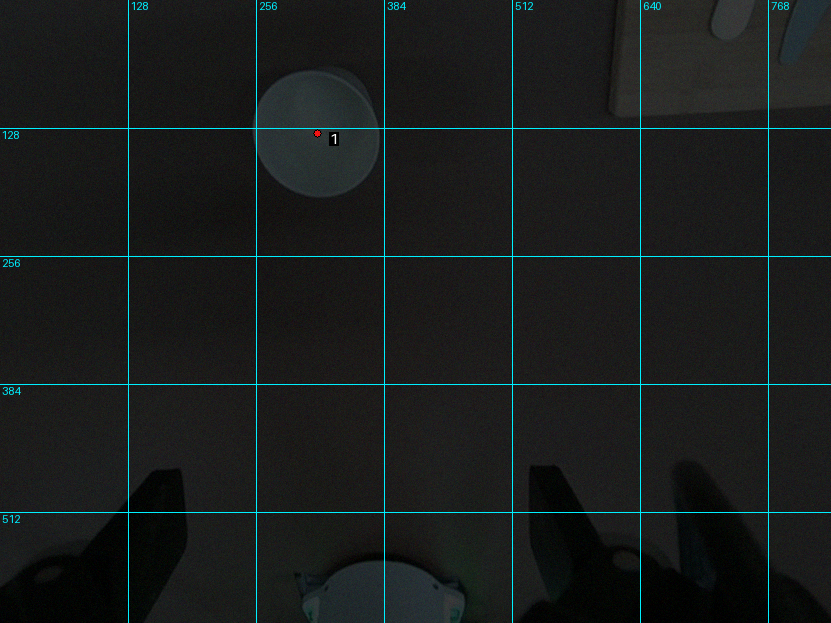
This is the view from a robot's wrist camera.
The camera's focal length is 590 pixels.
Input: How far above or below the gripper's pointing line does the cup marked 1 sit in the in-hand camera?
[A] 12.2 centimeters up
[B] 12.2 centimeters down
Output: A
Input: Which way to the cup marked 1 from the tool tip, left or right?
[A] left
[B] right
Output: A
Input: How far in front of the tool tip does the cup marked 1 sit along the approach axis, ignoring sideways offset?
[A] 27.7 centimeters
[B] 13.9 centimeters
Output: A
